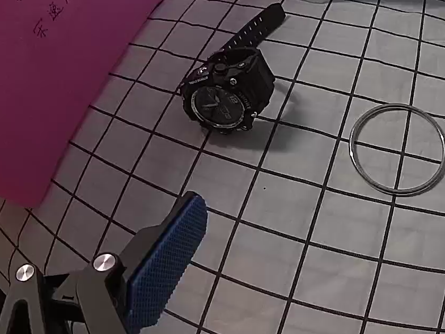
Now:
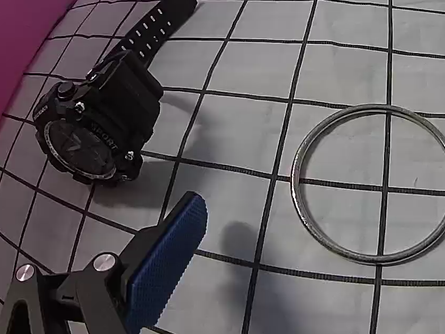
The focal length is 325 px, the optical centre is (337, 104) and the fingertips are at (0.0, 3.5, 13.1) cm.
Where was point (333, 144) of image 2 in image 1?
[375, 124]
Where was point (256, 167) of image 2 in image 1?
[328, 131]
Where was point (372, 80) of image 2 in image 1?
[402, 89]
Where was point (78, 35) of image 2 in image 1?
[182, 22]
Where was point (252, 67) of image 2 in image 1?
[327, 69]
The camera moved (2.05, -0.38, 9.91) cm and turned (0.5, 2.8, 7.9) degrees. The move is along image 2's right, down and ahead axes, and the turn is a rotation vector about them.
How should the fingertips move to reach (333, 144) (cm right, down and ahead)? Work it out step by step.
Same point in image 1: (375, 124)
Lens distortion: small
Corrected for the turn = (375, 124) rotated by (-0.5, -2.8, -7.9) degrees = (362, 122)
Disparity in x = 362 - 333 = 29 px
Pixels from centre = 362 - 337 = 25 px
Depth = (focal length × move right - pixels from centre × move ahead) / disparity = (325 × 2.05 - 25 × 9.91) / 29 = (666.25 - 247.75) / 29 = 418.5 / 29 = 14.4 cm
Right of the camera = (x - centre x) × depth / focal length = (333 - 337) × 14.4 / 325 = -0.2 cm
Down from the camera = (y - centre y) × depth / focal length = (144 - 104) × 14.4 / 325 = 1.8 cm
From the fingertips = (right, down, depth) - fingertips = (-0.2, 1.8, 14.4) - (0.0, 3.5, 13.1) = (-0.2, -1.7, 1.3) cm
Between the fingers? no
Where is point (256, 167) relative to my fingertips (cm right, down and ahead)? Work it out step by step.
Same point in image 1: (328, 131)
Lens distortion: small
Corrected for the turn = (328, 131) rotated by (-0.5, -2.8, -7.9) degrees = (316, 136)
Disparity in x = 316 - 256 = 60 px
Pixels from centre = 316 - 337 = -21 px
Depth = (focal length × move right - pixels from centre × move ahead) / disparity = (325 × 2.05 - (-21) × 9.91) / 60 = (666.25 - (-208.11)) / 60 = 874.36 / 60 = 14.6 cm
Right of the camera ≈ -3.8 cm
Down from the camera ≈ 3.0 cm
From the fingertips = (right, down, depth) - fingertips = (-3.8, 3.0, 14.6) - (0.0, 3.5, 13.1) = (-3.8, -0.5, 1.5) cm
Between the fingers? no
